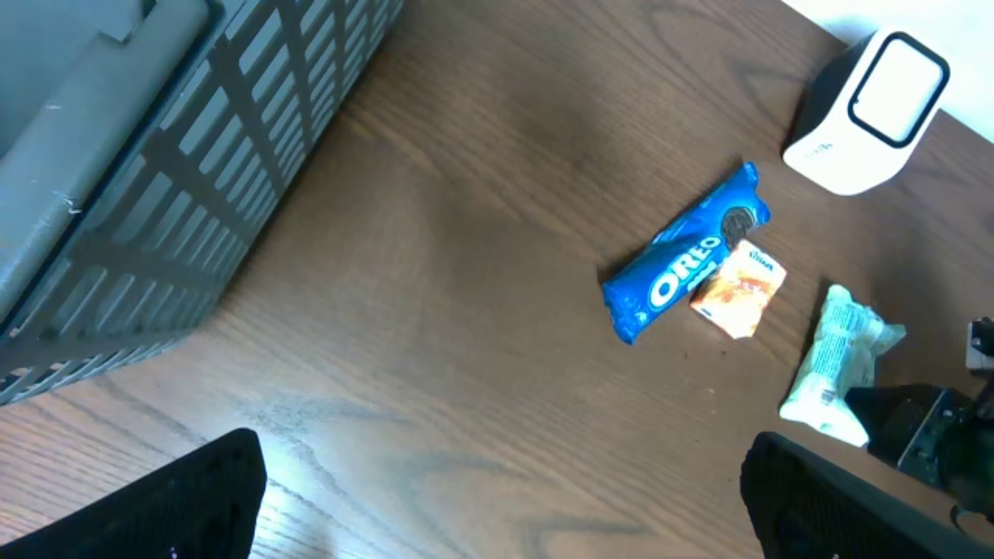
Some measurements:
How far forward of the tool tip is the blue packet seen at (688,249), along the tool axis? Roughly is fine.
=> About 31 centimeters.
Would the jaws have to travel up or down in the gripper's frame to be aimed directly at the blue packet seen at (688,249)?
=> Down.
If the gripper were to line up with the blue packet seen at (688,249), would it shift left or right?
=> right
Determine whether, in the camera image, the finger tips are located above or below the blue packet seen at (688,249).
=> Below.
